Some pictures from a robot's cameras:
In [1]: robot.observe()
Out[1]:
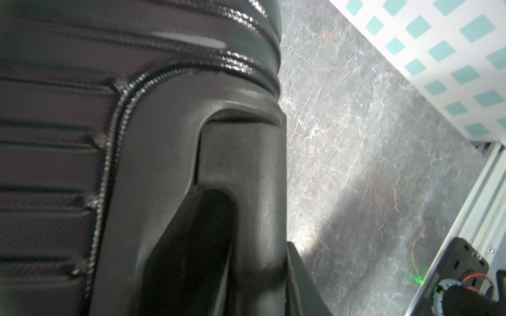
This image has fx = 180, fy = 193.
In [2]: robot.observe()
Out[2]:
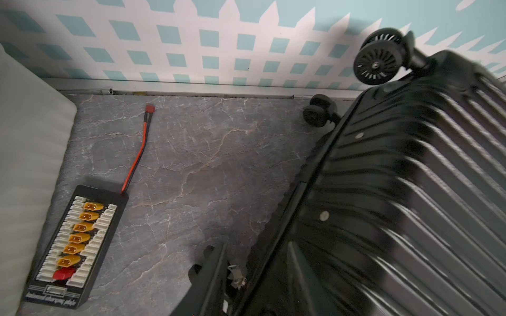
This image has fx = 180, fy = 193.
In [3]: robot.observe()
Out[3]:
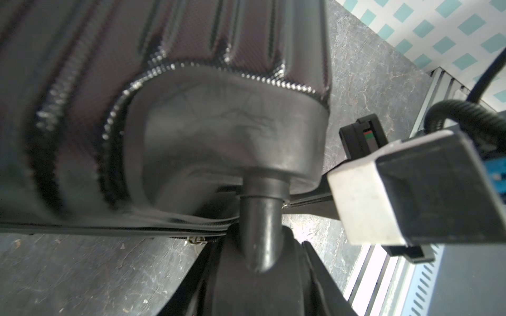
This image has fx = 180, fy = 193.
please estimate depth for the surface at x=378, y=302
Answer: 10.7 in
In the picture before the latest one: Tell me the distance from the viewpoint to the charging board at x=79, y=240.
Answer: 9.7 in
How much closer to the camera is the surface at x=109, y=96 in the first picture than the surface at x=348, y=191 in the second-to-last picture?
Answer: 3.9 in
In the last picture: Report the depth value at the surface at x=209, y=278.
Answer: 2.5 in
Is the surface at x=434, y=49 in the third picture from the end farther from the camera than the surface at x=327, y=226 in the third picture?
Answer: Yes
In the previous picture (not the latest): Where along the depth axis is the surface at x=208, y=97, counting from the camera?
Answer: 13.9 in
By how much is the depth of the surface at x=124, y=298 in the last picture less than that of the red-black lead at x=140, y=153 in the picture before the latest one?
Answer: 3.6 in
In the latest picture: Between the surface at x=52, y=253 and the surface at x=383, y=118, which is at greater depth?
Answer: The surface at x=383, y=118
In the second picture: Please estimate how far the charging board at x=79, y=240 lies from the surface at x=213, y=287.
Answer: 11.5 in
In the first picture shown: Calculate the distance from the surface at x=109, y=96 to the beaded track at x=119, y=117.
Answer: 0.3 in
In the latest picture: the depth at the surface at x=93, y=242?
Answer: 8.5 in
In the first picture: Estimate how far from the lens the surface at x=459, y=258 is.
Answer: 11.4 in
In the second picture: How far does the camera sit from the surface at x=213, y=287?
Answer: 2.9 in
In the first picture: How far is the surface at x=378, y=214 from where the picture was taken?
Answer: 12.0 in
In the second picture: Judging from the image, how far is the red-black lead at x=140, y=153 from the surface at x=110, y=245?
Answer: 5.4 in
